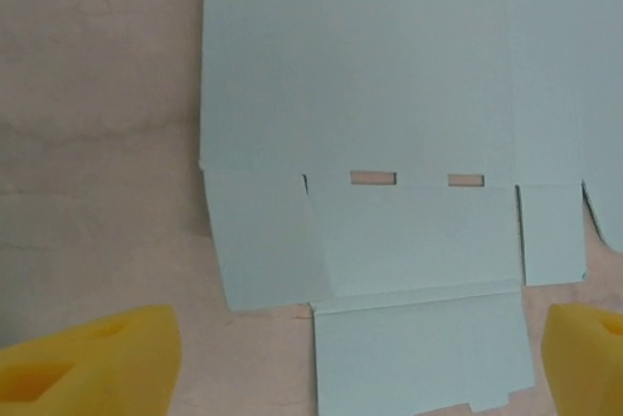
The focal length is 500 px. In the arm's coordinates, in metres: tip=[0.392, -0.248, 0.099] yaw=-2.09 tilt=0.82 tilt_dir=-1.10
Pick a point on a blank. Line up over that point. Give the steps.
Blank: pixel (427, 54)
Where the gripper would land: (235, 297)
Error right in the picture ≈ 0.077 m
Error up in the picture ≈ 0.096 m
Picture right, in the arm's axes = (cos(yaw), sin(yaw)) = (cos(-2.09), sin(-2.09)) = (-0.496, -0.868)
Picture up, in the arm's axes = (-sin(yaw), cos(yaw)) = (0.868, -0.496)
Move = error right × picture right + error up × picture up = 0.077 × (-0.496, -0.868) + 0.096 × (0.868, -0.496) = (0.045, -0.114) m
Goal = tip + move = (0.392, -0.248) + (0.045, -0.114) = (0.437, -0.362) m
Distance to move = √(0.045² + (-0.114)²) = 0.123 m
Lined up already (within 0.02 m)? 0.123 ≥ 0.02, so no
